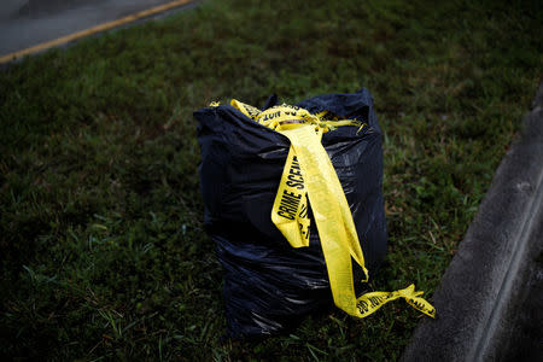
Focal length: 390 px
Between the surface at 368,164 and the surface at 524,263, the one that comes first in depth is the surface at 368,164.
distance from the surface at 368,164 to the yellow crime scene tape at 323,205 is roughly 20cm
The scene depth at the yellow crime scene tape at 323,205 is 94cm.
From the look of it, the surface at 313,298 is 101cm from the camera.
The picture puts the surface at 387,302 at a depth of 109cm.
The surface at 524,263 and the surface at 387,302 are 51cm apart.
